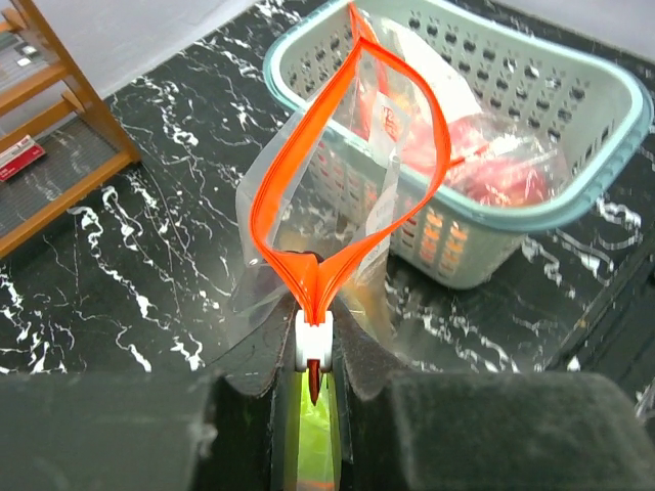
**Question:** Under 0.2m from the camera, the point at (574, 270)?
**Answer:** No

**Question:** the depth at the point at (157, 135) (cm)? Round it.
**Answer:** 58cm

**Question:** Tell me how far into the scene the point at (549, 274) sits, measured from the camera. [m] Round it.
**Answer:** 0.42m

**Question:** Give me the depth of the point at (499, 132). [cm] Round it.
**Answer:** 40cm

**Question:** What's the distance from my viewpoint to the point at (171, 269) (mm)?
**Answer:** 464mm

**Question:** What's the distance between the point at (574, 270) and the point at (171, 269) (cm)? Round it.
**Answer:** 44cm

